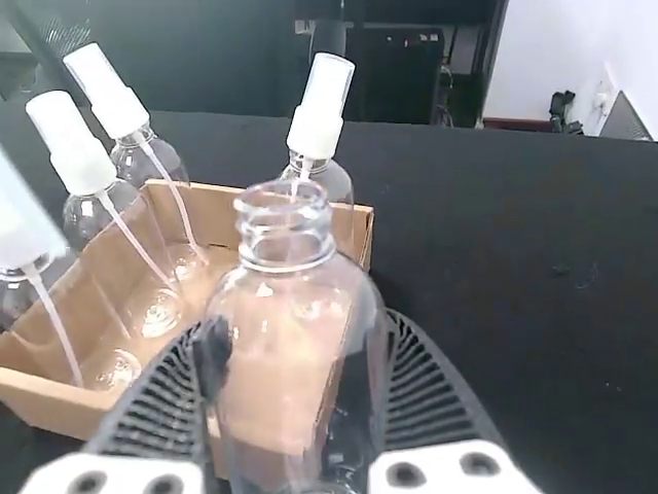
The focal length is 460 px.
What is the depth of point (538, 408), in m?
0.23
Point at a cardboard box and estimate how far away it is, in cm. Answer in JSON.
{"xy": [35, 373], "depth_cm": 22.7}
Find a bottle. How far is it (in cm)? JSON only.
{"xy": [302, 311], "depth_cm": 10.6}
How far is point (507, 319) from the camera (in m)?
0.27
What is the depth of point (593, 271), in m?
0.29
